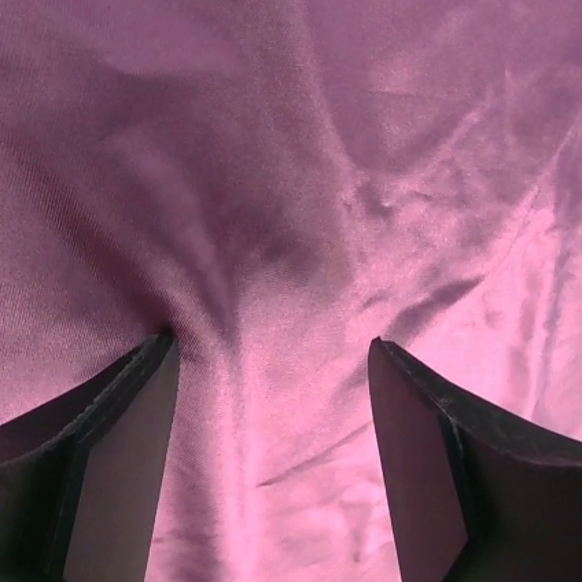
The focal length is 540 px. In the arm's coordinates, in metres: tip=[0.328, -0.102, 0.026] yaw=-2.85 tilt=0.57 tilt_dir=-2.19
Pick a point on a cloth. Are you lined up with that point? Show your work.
Cloth: at (288, 157)
Where the gripper would land: (245, 318)
Error right in the picture ≈ 0.012 m
Error up in the picture ≈ 0.048 m
Picture right, in the arm's axes = (cos(yaw), sin(yaw)) = (cos(-2.85), sin(-2.85)) = (-0.958, -0.287)
Picture up, in the arm's axes = (-sin(yaw), cos(yaw)) = (0.287, -0.958)
Move = error right × picture right + error up × picture up = 0.012 × (-0.958, -0.287) + 0.048 × (0.287, -0.958) = (0.002, -0.049) m
Target = tip + move = (0.328, -0.102) + (0.002, -0.049) = (0.330, -0.151) m
Distance to move = √(0.002² + (-0.049)²) = 0.049 m
Lined up (within 0.02 m)? 0.049 ≥ 0.02, so no
